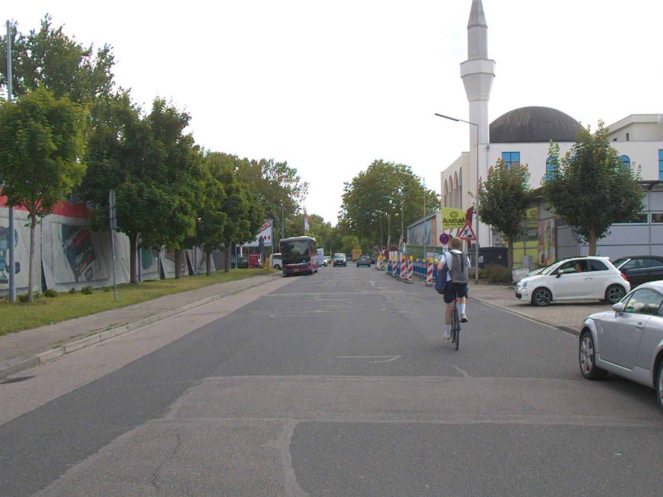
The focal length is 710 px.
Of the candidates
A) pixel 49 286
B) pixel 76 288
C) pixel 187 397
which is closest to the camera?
pixel 187 397

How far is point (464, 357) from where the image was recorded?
1097 cm

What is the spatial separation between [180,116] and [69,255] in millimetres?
8583

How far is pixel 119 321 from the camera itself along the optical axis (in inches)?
777

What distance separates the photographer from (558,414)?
22.8 feet

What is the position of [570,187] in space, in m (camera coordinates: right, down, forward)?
(10.12, -2.46, 29.75)

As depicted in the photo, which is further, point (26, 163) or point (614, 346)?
point (26, 163)

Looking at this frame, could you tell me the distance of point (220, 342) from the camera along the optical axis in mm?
13696

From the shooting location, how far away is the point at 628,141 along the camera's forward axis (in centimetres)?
6913

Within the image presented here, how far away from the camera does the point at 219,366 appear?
10634 mm

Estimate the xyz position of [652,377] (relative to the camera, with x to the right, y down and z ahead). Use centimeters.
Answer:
(347, 133, 757)

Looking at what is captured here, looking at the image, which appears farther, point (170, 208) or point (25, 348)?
point (170, 208)

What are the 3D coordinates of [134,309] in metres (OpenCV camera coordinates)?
(-6.55, 1.95, 23.87)

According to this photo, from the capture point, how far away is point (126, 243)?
40.6m

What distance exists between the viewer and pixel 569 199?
95.9 ft

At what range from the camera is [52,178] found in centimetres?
2342

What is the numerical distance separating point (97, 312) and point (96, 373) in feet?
38.6

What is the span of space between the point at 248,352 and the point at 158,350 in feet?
7.23

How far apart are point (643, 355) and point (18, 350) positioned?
37.7 ft

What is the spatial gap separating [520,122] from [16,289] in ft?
203

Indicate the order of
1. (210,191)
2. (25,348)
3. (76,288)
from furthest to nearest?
(210,191), (76,288), (25,348)

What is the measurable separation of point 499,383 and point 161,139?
1153 inches
